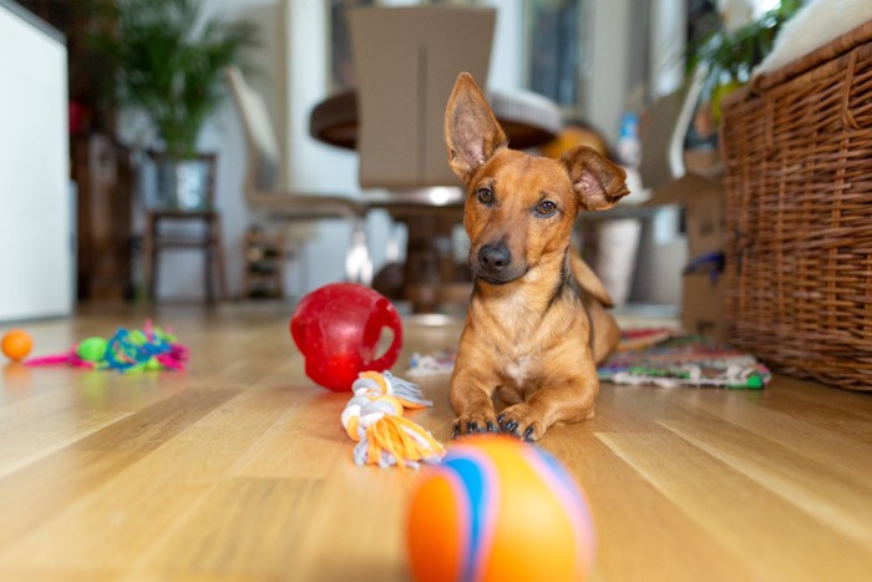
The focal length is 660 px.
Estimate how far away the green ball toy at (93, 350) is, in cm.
203.5
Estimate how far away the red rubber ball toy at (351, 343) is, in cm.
160.4
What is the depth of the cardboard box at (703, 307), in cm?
282.0
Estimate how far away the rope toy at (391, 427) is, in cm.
105.4
